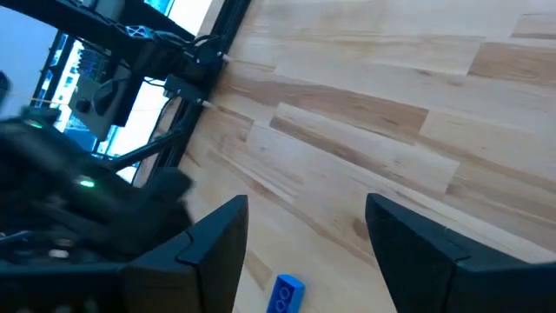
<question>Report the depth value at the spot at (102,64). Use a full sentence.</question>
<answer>Looking through the camera, the spot at (102,64) is about 897 millimeters away.</answer>
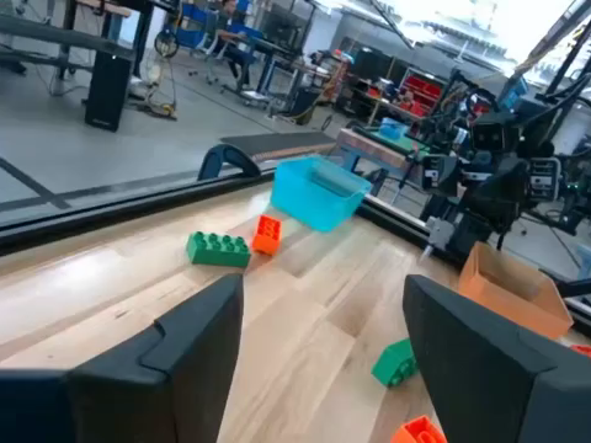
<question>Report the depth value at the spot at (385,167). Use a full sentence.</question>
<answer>Looking through the camera, the spot at (385,167) is about 1922 millimeters away.</answer>
